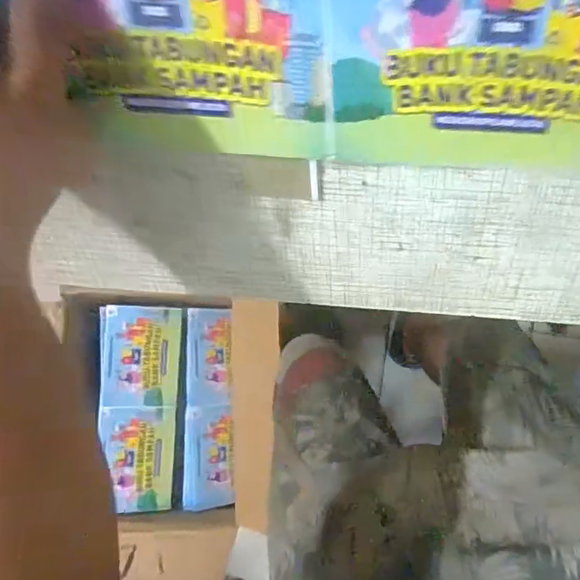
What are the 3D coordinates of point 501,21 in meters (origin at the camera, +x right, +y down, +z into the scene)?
(0.089, -0.113, 0.198)

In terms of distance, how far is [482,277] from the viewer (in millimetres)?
279

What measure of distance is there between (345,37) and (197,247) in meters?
0.152

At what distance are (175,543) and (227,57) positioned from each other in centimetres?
65.0

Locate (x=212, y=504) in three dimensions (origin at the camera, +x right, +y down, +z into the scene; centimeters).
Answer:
(-11.7, 33.2, 74.9)

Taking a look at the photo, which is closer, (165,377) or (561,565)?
(561,565)

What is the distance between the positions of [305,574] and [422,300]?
27.3 centimetres

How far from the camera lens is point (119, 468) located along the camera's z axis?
75.9cm

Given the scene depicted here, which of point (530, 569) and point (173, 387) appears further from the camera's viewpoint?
point (173, 387)

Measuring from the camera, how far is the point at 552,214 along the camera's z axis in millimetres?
244

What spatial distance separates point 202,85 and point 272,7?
0.051 metres

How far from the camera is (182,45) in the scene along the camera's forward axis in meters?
0.240

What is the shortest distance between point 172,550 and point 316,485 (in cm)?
34.3

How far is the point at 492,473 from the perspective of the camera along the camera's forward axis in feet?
1.311

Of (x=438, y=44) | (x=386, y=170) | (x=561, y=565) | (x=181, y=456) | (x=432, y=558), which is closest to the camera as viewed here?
(x=438, y=44)

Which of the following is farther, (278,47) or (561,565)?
(561,565)

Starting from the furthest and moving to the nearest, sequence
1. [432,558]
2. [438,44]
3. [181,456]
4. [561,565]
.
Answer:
[181,456] > [432,558] > [561,565] > [438,44]

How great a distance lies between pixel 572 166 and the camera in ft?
0.744

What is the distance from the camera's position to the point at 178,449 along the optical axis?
0.769 m

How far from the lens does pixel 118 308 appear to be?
30.94 inches

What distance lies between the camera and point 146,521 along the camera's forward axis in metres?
0.709

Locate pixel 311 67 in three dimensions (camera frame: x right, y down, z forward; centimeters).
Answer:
(1.1, -10.1, 22.8)

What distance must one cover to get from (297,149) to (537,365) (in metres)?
0.351
